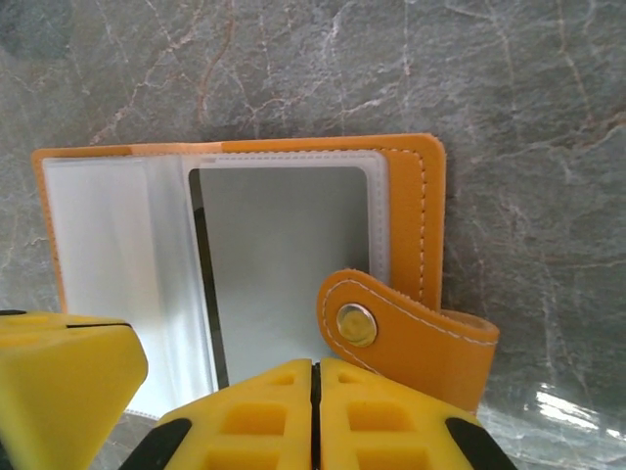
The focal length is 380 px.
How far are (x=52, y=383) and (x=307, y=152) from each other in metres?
0.075

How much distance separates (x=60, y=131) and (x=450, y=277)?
6.06 inches

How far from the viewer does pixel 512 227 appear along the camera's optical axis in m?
0.080

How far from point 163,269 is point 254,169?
0.050 m

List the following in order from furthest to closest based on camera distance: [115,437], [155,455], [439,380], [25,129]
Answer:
[115,437], [25,129], [439,380], [155,455]

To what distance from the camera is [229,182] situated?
10.6cm

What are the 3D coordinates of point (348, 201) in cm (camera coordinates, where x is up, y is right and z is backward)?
(0.7, 0.7, -8.9)

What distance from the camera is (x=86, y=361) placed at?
8.9 cm

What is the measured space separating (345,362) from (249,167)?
0.179 feet

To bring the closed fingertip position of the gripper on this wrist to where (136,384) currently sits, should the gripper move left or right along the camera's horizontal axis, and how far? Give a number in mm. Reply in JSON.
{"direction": "left", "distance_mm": 50}

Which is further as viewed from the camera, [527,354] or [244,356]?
[244,356]

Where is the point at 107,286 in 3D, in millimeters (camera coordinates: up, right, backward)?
(-20, -78, -141)

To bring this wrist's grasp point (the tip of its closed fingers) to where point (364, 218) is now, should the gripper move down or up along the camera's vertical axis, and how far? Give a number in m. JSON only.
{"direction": "up", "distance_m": 0.038}

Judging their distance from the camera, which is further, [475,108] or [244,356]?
[244,356]

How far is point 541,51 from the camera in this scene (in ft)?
0.233

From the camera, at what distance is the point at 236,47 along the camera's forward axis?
0.102 metres

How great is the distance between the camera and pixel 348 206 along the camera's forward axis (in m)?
0.090

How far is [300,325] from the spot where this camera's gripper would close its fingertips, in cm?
1.6

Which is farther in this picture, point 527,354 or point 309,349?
point 309,349

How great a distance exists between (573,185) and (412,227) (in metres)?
0.032

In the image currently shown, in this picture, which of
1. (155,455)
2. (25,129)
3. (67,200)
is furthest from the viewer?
(25,129)

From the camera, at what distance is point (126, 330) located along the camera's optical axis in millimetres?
105

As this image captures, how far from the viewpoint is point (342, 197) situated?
0.090 metres

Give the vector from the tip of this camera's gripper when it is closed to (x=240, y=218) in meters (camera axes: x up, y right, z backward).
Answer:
(0.039, -0.022, -0.014)

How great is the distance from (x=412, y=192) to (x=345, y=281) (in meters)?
0.024

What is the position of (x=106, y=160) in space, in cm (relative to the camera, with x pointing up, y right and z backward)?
(2.4, -7.1, -12.7)

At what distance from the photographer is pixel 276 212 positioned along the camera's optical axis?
0.101 meters
